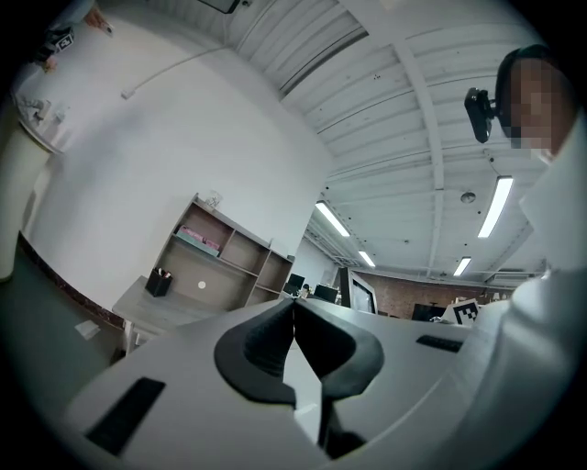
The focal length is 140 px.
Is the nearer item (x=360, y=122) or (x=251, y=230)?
(x=251, y=230)

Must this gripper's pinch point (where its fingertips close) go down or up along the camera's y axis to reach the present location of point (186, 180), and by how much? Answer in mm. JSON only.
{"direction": "up", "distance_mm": 392}

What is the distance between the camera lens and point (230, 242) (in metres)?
0.926

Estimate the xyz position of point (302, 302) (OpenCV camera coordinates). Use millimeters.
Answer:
(6, 52, 98)

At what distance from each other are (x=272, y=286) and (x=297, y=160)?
1.270 meters

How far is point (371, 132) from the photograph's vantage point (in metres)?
1.306

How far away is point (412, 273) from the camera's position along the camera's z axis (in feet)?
13.015

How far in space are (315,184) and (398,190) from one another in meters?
1.448

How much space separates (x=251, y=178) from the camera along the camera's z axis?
3.371ft

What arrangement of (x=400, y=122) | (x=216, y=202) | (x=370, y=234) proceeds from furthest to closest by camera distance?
(x=370, y=234) → (x=400, y=122) → (x=216, y=202)

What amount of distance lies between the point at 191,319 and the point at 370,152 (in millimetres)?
2386

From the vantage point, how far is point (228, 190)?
91.2 cm

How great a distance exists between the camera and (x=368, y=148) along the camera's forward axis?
151.3 centimetres

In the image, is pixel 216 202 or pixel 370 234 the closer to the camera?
pixel 216 202

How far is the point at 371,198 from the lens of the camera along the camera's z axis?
2.263 metres

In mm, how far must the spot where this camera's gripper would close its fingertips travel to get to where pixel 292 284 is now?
4066

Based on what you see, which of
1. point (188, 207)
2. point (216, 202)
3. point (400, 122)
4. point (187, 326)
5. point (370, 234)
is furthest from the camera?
point (370, 234)

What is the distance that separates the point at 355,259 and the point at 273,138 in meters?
5.065

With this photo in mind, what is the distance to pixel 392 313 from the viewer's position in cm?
390.7

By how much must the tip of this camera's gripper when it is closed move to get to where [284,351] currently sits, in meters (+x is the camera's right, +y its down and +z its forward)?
(-0.015, 0.039, -0.021)

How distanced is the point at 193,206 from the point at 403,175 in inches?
95.75

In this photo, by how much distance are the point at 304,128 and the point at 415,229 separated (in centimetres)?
286.6

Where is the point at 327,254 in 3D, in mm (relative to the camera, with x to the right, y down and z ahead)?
(1344, 838, 5315)

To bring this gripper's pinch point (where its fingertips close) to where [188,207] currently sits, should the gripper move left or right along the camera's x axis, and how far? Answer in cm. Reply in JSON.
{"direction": "left", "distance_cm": 58.4}

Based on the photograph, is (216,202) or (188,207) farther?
(216,202)

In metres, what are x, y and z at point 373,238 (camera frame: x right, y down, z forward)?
(2.118, 0.126, 3.368)

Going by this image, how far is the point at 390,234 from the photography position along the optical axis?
9.629 feet
